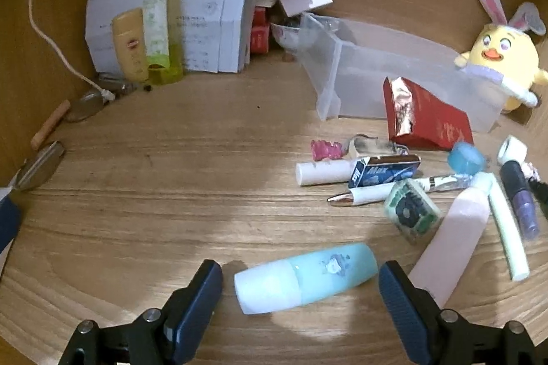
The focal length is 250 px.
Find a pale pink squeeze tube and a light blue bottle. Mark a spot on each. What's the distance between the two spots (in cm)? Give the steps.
Pale pink squeeze tube: at (437, 273), depth: about 12.5 cm
Light blue bottle: at (281, 284), depth: about 10.9 cm
Gap in the image plane: about 8.6 cm
Depth gap = 12.5 - 10.9 = 1.6 cm
Distance = sqrt(gap in the image plane^2 + depth gap^2) = sqrt(8.6^2 + 1.6^2) = 8.7 cm
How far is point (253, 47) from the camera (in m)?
0.309
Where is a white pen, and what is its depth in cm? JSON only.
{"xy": [375, 193], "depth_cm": 16.2}
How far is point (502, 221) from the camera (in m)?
0.160
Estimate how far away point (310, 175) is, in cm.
16.3
